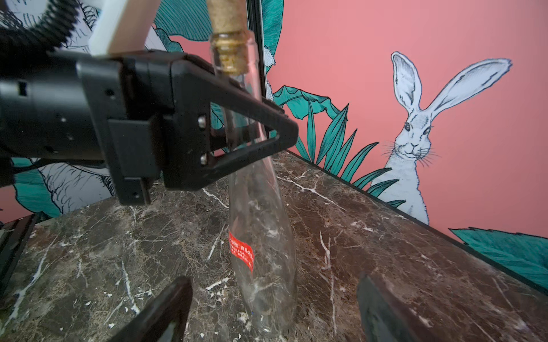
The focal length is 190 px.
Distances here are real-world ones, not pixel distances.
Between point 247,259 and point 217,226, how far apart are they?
279 mm

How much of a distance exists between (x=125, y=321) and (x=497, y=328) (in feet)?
1.726

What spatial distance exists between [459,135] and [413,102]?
95 millimetres

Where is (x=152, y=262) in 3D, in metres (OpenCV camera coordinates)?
(-0.229, 0.156, 0.370)

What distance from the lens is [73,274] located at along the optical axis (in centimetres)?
35.9

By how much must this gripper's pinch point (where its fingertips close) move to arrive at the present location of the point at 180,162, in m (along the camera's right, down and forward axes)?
(-0.051, -0.058, 0.012)

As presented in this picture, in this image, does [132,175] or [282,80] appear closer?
[132,175]

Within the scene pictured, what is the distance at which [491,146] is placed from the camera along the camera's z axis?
309 mm

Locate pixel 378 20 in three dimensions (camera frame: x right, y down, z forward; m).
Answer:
(0.211, -0.284, 0.375)

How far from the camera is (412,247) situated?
0.359 metres

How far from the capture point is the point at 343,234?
39.2cm

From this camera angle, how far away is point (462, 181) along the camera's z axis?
35.2 centimetres

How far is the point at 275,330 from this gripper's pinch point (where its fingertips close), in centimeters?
21.6

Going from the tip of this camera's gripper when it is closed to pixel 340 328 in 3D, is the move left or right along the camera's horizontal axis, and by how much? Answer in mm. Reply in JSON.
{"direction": "right", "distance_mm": 95}

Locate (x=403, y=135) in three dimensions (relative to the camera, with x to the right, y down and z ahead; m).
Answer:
(0.281, -0.080, 0.408)

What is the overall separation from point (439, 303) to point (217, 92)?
1.298 ft

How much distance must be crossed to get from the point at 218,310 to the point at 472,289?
39.2 cm

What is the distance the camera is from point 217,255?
374 mm

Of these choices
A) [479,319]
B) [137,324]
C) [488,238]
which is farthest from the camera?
[488,238]

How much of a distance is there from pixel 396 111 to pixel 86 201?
841 mm

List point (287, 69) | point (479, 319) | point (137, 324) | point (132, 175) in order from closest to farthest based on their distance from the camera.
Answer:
1. point (137, 324)
2. point (132, 175)
3. point (479, 319)
4. point (287, 69)

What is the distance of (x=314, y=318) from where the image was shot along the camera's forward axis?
10.98 inches

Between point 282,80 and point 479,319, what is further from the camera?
point 282,80

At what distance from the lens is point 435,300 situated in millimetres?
287

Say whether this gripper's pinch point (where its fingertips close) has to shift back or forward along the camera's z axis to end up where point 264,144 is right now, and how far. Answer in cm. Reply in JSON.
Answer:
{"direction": "forward", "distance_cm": 3.3}

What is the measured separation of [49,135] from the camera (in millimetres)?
94
